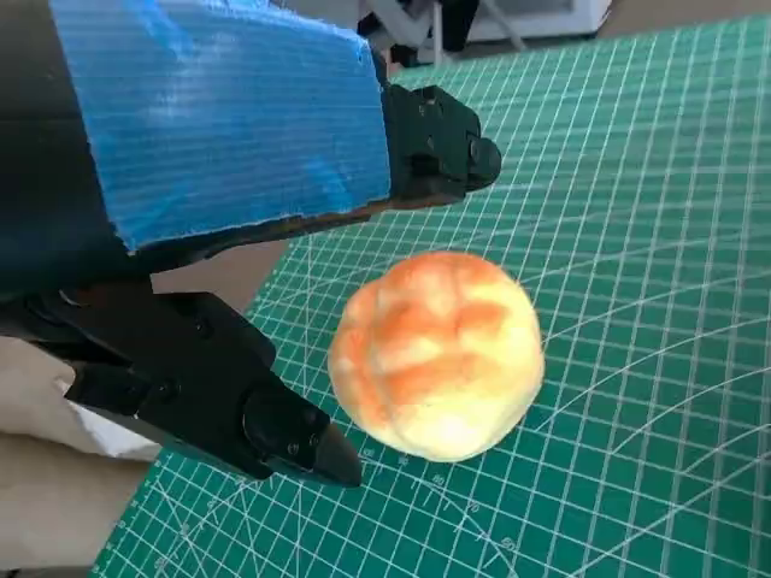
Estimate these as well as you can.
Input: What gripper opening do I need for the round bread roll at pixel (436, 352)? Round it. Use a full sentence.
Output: To fit around the round bread roll at pixel (436, 352), the fingers should spread 0.07 m.
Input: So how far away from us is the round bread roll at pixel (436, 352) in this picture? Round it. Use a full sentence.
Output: The estimated depth of the round bread roll at pixel (436, 352) from the camera is 0.15 m.
